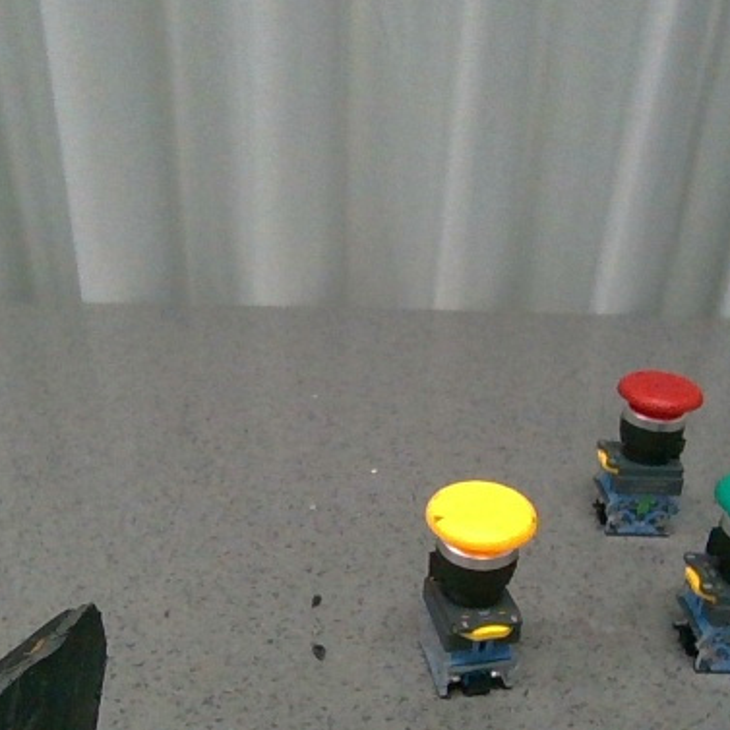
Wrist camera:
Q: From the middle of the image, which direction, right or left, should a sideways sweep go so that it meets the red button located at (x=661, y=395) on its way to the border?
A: right
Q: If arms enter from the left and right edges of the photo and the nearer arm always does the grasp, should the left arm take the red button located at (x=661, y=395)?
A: no
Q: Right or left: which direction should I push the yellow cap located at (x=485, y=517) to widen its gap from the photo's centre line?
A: right
